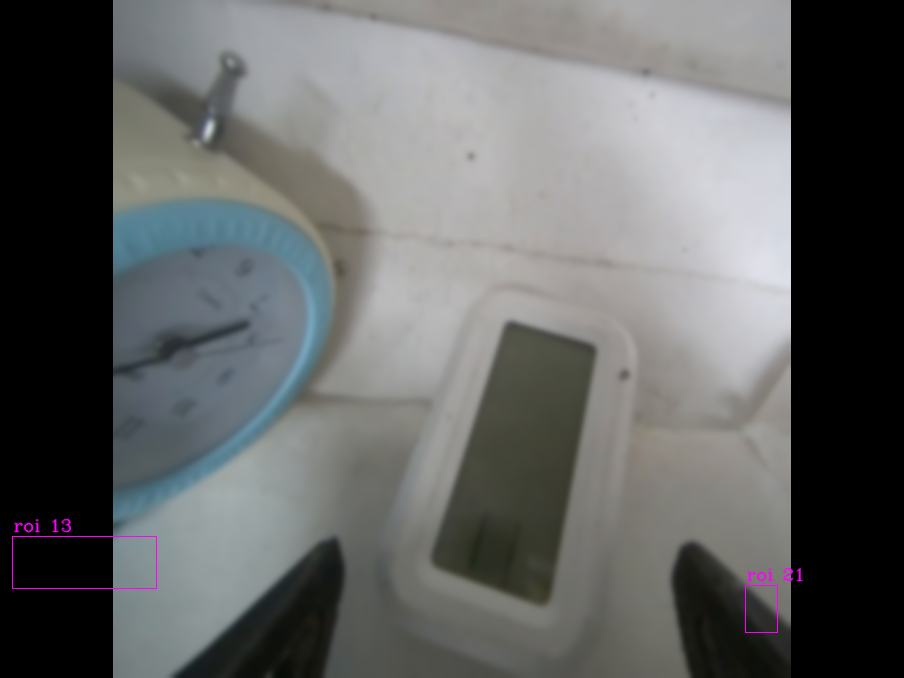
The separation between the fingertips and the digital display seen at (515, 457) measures 2 cm.
